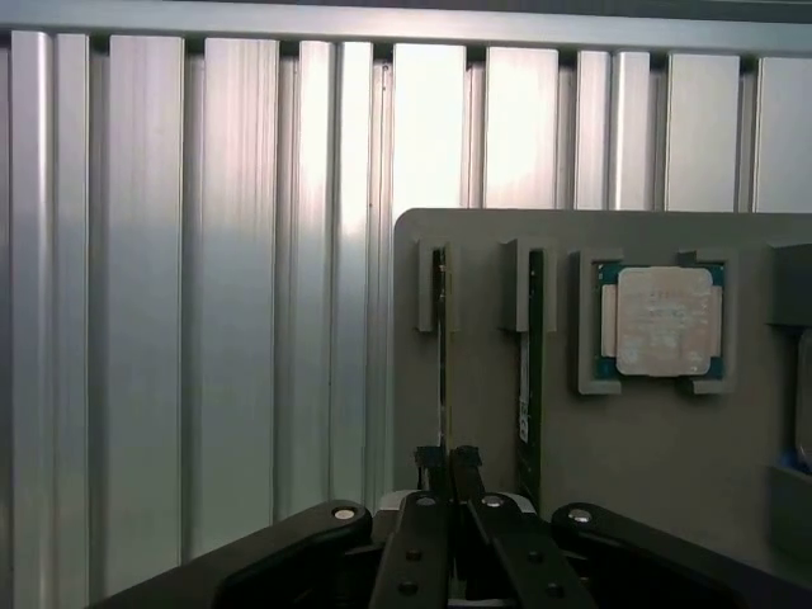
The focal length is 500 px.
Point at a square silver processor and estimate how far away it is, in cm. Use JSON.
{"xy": [666, 324], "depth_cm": 19.6}
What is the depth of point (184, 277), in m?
0.213
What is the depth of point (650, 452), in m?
0.210
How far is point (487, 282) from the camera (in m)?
0.206
